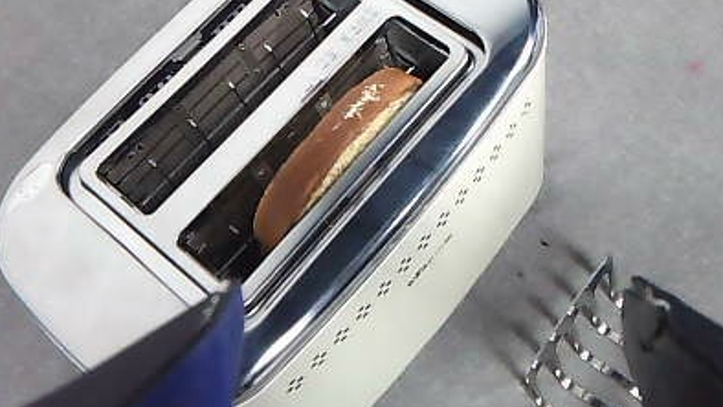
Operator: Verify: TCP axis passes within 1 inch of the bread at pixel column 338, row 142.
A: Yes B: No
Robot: B: No
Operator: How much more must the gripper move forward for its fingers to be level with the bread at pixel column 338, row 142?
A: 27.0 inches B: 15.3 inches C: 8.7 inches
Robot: C: 8.7 inches
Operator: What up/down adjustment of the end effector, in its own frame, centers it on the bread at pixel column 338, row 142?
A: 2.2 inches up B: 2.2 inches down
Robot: B: 2.2 inches down
